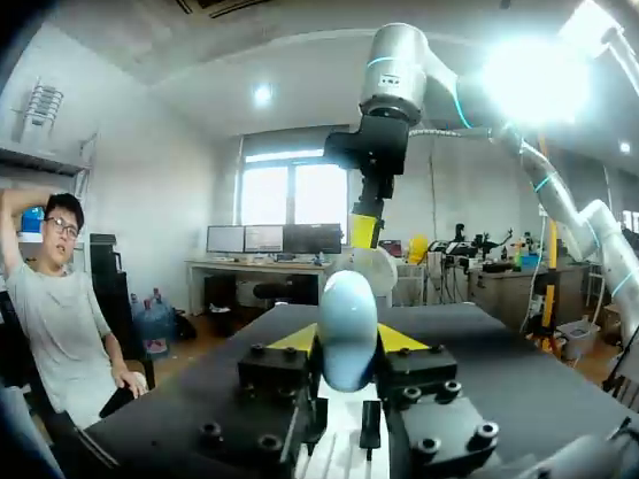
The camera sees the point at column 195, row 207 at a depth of 109.3 in.
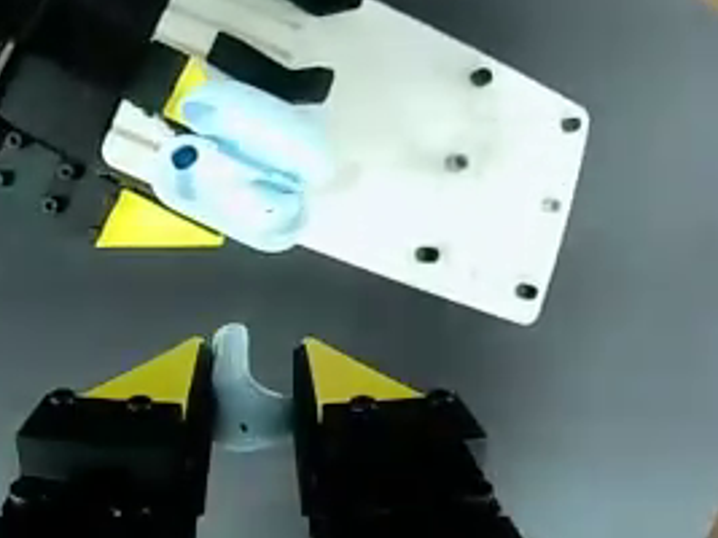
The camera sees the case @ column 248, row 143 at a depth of 6.3 in.
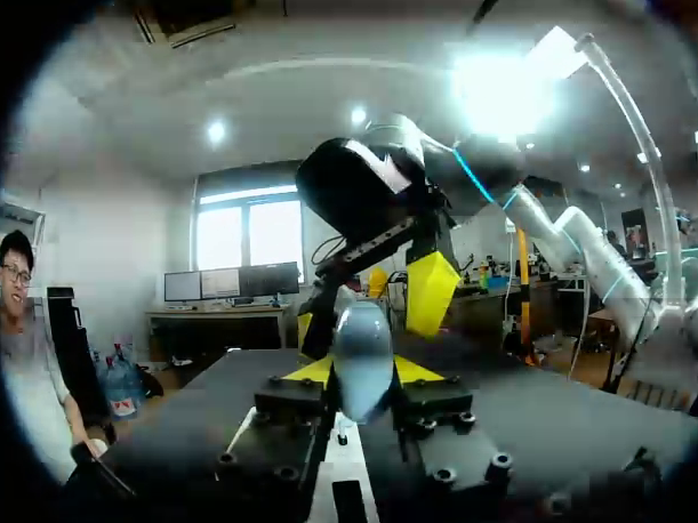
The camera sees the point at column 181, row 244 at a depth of 103.4 in.
